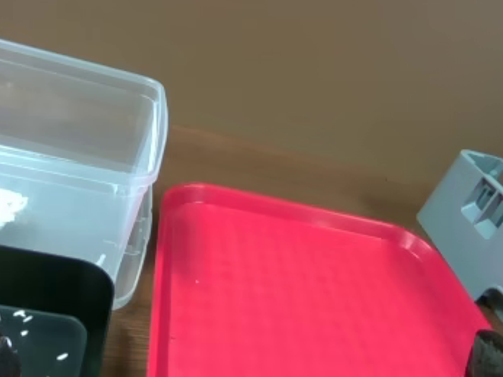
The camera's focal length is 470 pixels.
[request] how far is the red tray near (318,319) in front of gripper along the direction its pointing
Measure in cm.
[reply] Around 22 centimetres to go.
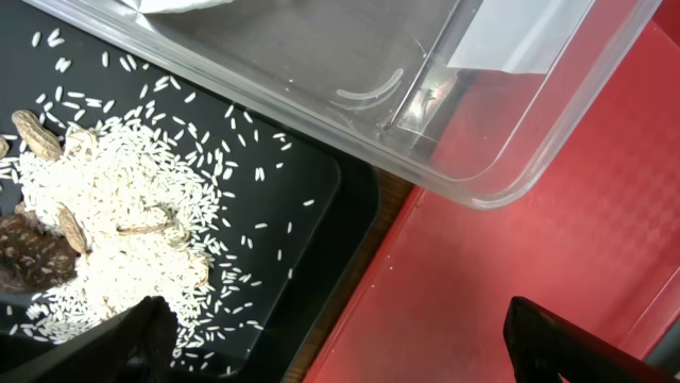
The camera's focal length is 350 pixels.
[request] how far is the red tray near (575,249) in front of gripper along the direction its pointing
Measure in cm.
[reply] Around 15 centimetres to go.
